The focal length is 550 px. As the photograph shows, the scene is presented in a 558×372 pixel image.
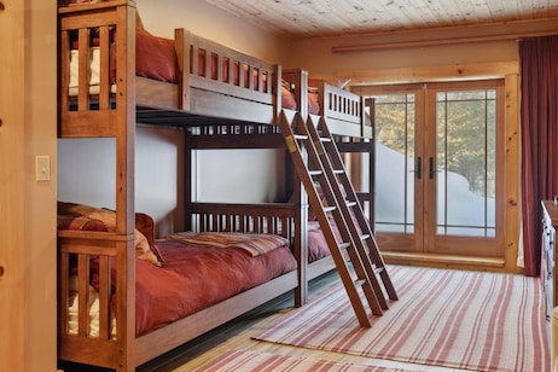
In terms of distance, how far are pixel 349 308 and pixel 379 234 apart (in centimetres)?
217

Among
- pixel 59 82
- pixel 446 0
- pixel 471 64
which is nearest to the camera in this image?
pixel 59 82

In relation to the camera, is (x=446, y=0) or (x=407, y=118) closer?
(x=446, y=0)

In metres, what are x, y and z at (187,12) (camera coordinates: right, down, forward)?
(-0.74, -1.42, 4.56)

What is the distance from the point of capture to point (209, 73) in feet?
10.2

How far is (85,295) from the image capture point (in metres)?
2.64

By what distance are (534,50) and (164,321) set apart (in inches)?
170

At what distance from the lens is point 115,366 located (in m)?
2.57

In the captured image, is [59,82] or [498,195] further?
[498,195]

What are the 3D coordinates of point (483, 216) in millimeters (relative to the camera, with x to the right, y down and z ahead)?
(2146, 323, 5707)

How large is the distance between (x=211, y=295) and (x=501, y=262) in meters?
3.51

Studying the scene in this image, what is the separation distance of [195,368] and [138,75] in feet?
5.11

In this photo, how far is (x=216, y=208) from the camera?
4.70m

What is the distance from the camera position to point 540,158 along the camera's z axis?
5.18m

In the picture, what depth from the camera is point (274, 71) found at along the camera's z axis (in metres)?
3.82

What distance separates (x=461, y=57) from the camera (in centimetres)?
553

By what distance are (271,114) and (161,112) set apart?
731mm

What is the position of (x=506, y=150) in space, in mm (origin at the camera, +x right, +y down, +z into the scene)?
(2274, -355, 5405)

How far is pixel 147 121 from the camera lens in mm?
4228

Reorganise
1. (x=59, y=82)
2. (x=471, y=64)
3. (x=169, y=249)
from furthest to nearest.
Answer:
1. (x=471, y=64)
2. (x=169, y=249)
3. (x=59, y=82)

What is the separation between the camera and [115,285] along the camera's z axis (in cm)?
265

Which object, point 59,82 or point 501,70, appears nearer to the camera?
point 59,82

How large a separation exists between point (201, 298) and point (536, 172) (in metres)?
3.65
